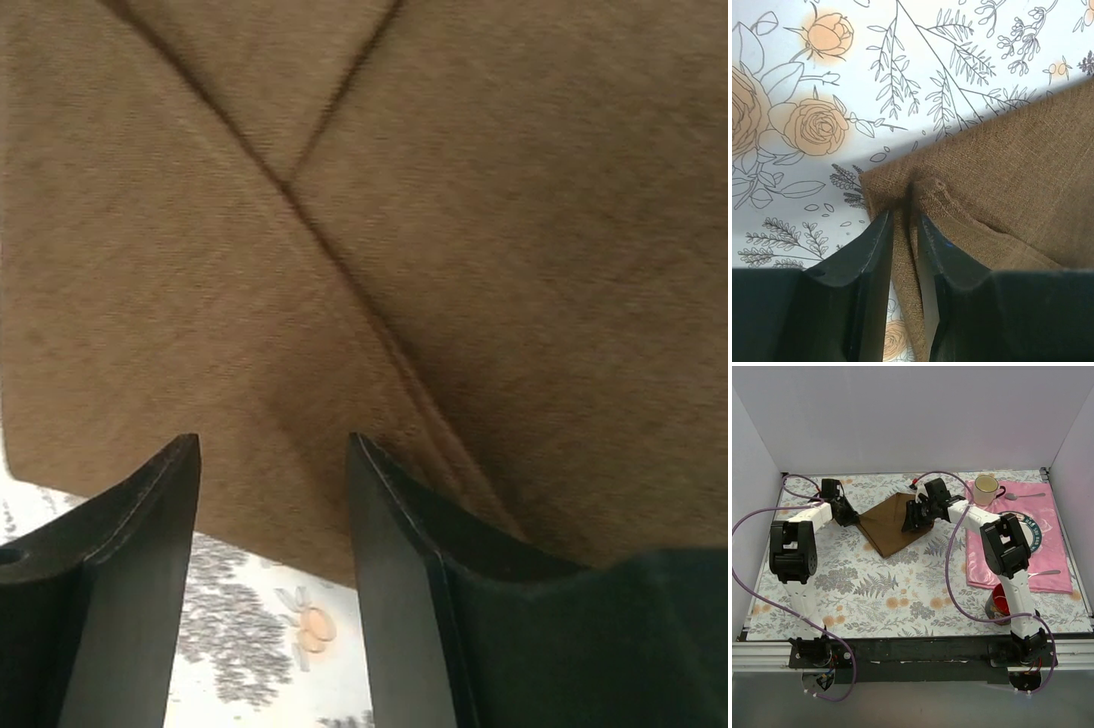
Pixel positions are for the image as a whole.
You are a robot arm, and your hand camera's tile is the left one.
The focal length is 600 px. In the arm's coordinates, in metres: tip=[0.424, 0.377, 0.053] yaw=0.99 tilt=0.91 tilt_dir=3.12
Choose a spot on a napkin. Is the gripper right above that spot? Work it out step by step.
Napkin: at (246, 227)
Going straight down, the gripper lands at: (322, 428)
Gap right in the picture ≈ -0.024 m
Gap up in the picture ≈ 0.056 m
Picture right, in the arm's axes = (cos(yaw), sin(yaw)) = (cos(0.99), sin(0.99)) = (0.549, 0.836)
Picture up, in the arm's axes = (-sin(yaw), cos(yaw)) = (-0.836, 0.549)
Move = gap right * picture right + gap up * picture up = -0.024 * (0.549, 0.836) + 0.056 * (-0.836, 0.549) = (-0.060, 0.011) m
New position = tip + move = (0.424, 0.377) + (-0.060, 0.011) = (0.364, 0.388) m
Length of the move = sqrt((-0.060)^2 + 0.011^2) = 0.061 m
Lined up (within 0.02 m)? 0.061 >= 0.02, so no
